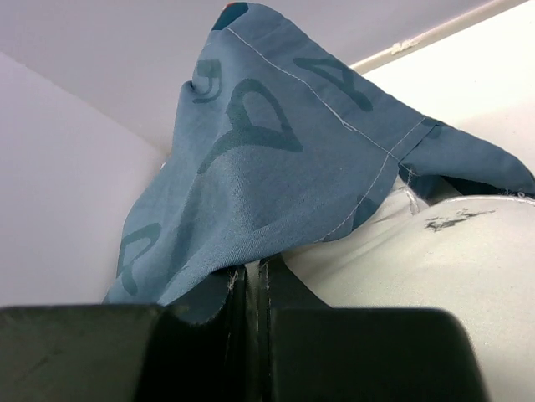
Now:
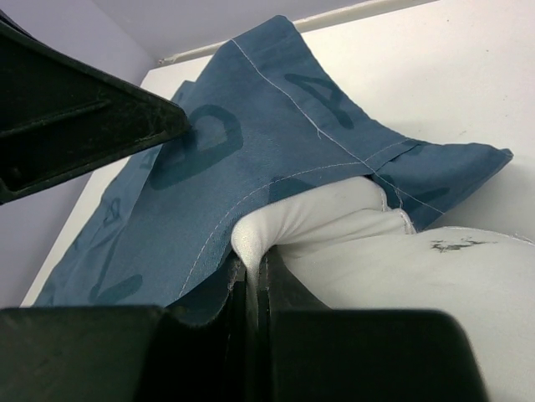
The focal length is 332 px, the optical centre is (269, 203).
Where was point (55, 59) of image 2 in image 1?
moved
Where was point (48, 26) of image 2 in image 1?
[65, 154]
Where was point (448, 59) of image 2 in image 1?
[432, 101]
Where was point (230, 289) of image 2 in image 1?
on the gripper
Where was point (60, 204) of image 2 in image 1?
hidden
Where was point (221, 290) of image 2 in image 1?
on the gripper
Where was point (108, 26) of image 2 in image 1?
[116, 143]
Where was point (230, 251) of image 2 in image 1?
moved
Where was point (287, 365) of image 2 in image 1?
on the gripper
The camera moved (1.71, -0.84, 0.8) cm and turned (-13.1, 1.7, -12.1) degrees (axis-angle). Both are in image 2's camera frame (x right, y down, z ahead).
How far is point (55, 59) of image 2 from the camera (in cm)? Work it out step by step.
Same point in image 1: it moved, so can't triangulate
Depth by eye: about 11.9 cm
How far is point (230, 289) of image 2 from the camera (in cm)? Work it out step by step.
Same point in image 1: it moves with the camera, so can't triangulate
Depth by eye: about 8.8 cm
